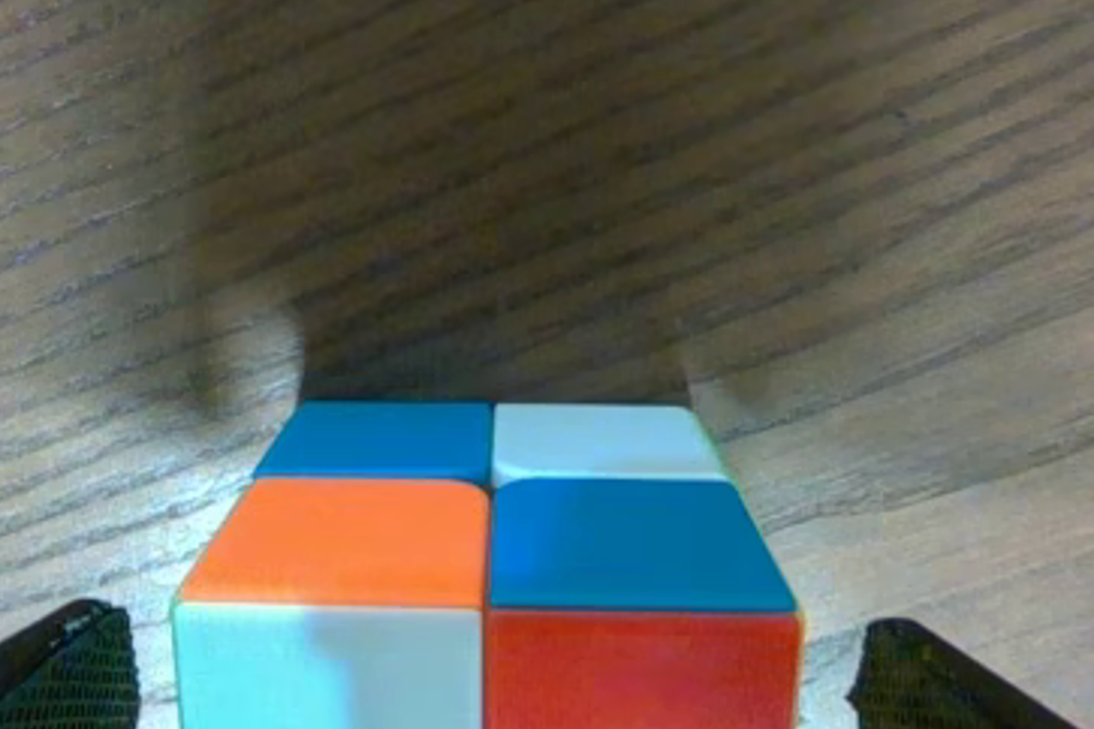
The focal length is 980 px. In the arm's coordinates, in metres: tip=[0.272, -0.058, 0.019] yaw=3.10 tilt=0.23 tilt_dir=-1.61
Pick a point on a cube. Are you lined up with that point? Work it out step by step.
Cube: pixel (483, 652)
Going straight down, the gripper lands at: (486, 689)
Error right in the image: about -0.001 m
Error up in the image: about 0.014 m
Image right, in the arm's axes = (cos(yaw), sin(yaw)) = (cos(3.10), sin(3.10)) = (-0.999, 0.042)
Image up, in the arm's axes = (-sin(yaw), cos(yaw)) = (-0.042, -0.999)
Move = error right * image right + error up * image up = -0.001 * (-0.999, 0.042) + 0.014 * (-0.042, -0.999) = (0.000, -0.014) m
Goal = tip + move = (0.272, -0.058) + (0.000, -0.014) = (0.272, -0.072) m
Length of the move = sqrt(0.000^2 + (-0.014)^2) = 0.014 m
Lined up (within 0.02 m)? 0.014 < 0.02, so yes
